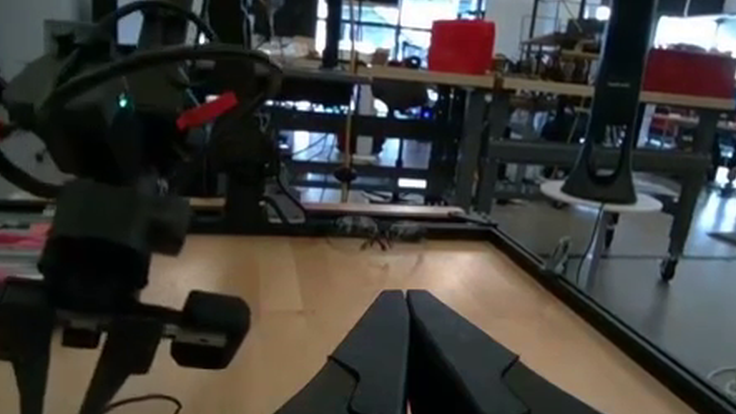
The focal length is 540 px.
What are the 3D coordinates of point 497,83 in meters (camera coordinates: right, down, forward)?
(0.510, -0.485, 2.156)

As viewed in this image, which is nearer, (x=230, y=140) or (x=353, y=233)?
(x=230, y=140)

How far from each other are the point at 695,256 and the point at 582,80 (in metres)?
1.752

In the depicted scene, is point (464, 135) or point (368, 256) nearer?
point (368, 256)

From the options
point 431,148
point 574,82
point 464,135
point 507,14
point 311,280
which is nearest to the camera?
point 311,280

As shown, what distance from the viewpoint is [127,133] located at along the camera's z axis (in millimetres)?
334

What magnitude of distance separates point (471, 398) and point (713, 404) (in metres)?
0.474

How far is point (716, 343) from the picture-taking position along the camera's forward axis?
234.6cm

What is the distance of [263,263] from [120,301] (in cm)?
33.8

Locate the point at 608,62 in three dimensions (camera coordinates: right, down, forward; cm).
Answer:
(75.6, -45.4, 171.8)

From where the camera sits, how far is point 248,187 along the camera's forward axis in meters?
0.735

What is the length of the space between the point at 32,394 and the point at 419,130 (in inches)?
99.66

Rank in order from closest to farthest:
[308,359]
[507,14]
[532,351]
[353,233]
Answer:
[308,359]
[532,351]
[353,233]
[507,14]

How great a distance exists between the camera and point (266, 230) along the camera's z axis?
73.7 centimetres

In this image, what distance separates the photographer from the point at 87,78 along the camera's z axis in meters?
0.298

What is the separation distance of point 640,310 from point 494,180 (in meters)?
0.937

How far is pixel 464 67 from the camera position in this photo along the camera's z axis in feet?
7.291

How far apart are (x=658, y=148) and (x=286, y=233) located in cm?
244.8

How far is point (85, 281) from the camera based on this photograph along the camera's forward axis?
297mm

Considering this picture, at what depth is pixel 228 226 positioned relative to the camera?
28.71 inches

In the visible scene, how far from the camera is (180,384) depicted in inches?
15.99

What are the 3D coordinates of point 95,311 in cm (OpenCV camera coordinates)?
(-15.5, 5.9, 30.1)

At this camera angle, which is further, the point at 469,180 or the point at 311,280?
the point at 469,180
